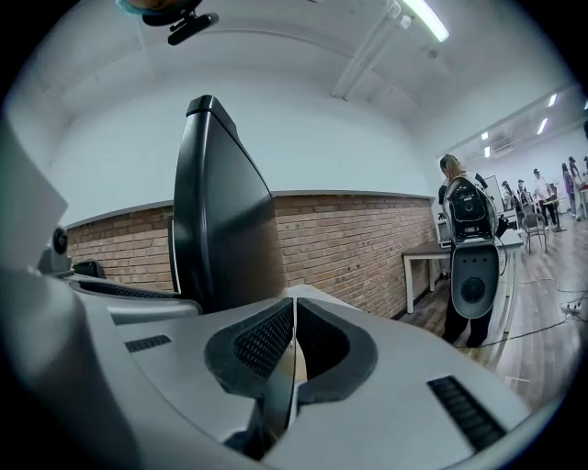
camera to the surface at x=344, y=175 distance pls -> 112 cm
Check if the surface at x=206, y=274 is closer to camera than the surface at x=399, y=129. -> Yes
which is deeper the surface at x=235, y=312 or the surface at x=351, y=140 -> The surface at x=351, y=140
How far off is the surface at x=373, y=202 from whoever took this picture? -> 135 cm
What's the spatial distance between the surface at x=405, y=267 and the surface at x=351, y=140? -> 154 cm
depth from camera for the surface at x=405, y=267 -> 135 cm
